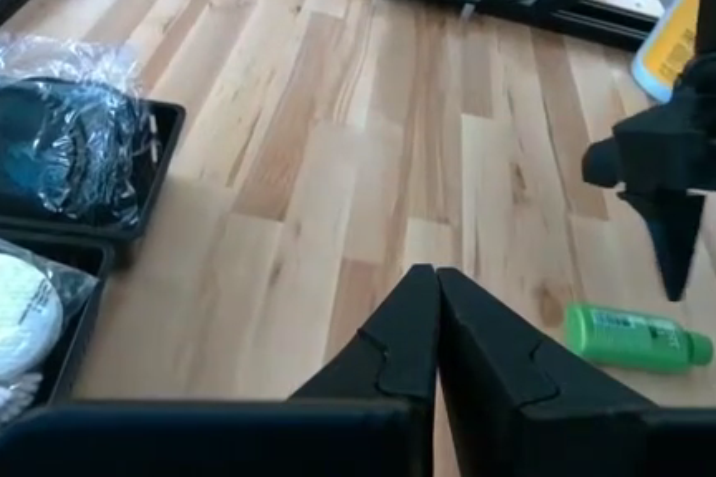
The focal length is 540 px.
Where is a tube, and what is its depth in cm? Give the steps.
Pixel: (638, 338)
Endpoints: (564, 329), (713, 354)
Size in the image = sqrt((713 - 564)^2 + (354 - 329)^2) = 151 px
True size ≈ 10.7 cm
Depth = focal length * true size / size in the image = 540 * 10.7 / 151 = 38.3 cm
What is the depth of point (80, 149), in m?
0.327
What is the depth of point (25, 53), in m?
0.324
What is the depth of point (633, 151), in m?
0.292
